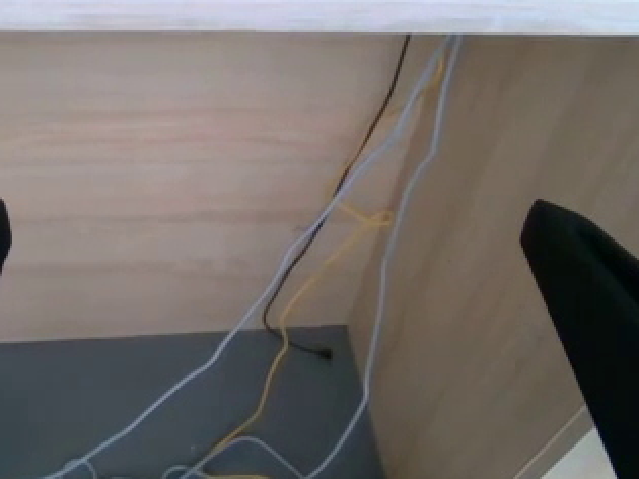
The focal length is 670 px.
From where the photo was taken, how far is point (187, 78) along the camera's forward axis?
831 millimetres

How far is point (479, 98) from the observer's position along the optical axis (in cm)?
80.4

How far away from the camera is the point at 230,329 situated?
1226mm

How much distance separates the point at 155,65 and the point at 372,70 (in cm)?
27.1

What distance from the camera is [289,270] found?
3.718 ft

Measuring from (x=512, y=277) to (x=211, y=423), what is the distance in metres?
0.584

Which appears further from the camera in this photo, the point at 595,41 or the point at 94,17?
the point at 595,41

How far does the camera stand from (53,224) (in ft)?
3.150

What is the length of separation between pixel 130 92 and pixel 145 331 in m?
0.509

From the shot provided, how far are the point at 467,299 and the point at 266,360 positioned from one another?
0.467 meters

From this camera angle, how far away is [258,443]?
3.628ft

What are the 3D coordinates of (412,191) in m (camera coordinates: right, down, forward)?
(0.127, -0.066, 0.980)

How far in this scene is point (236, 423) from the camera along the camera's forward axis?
3.683 ft

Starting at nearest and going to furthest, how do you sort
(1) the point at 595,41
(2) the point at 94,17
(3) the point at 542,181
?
(2) the point at 94,17, (1) the point at 595,41, (3) the point at 542,181

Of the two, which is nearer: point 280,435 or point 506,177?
point 506,177

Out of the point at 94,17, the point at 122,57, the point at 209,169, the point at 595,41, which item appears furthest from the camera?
the point at 209,169

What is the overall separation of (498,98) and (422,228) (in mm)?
239

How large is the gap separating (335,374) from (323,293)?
14.7cm

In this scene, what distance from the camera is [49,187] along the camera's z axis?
2.985ft

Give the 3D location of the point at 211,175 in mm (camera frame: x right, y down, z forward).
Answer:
(-153, -90, 952)

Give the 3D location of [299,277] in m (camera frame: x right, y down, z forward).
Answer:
(-0.037, 0.064, 1.149)

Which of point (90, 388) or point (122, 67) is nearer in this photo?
point (122, 67)

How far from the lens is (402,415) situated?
104.7 cm
